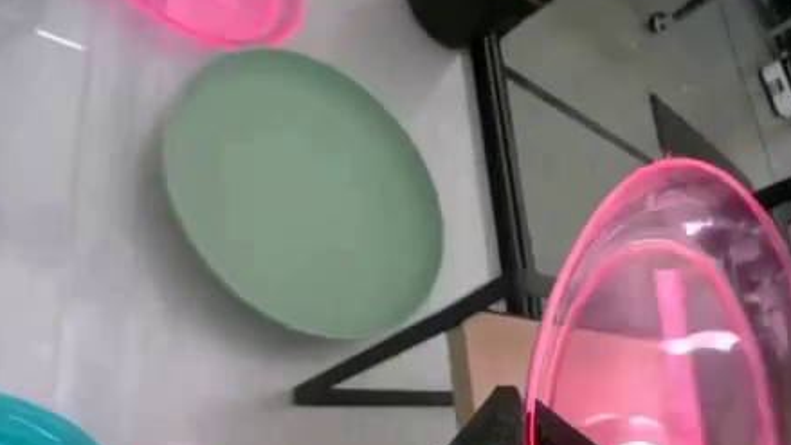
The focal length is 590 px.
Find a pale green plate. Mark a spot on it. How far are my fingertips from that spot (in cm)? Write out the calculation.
Where the fingertips would meet: pixel (515, 407), depth ≈ 10.9 cm
Pale green plate: pixel (301, 190), depth ≈ 39.2 cm
Forward = object depth − fingertip depth = 39.2 − 10.9 = 28.3 cm
Right of the fingertips ≈ -11.6 cm
Down from the fingertips ≈ -9.8 cm
Distance = √(forward² + right² + down²) = √(28.3² + (-11.6)² + (-9.8)²) = 32.1 cm
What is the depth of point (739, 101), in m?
4.662
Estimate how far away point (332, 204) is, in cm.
40.8
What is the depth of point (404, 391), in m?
0.403
